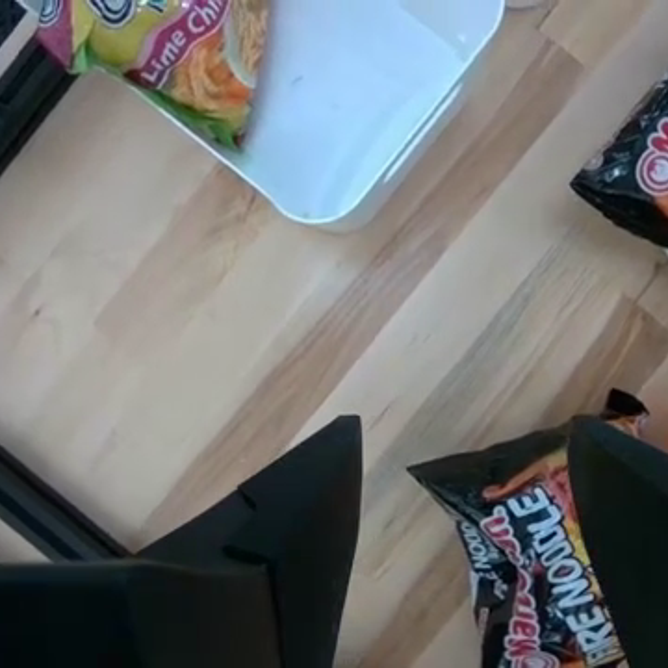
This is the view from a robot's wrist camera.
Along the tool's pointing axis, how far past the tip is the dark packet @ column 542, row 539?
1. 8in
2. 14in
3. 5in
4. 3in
3

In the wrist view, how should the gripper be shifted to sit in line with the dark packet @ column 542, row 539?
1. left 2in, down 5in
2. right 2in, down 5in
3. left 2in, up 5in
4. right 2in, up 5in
2

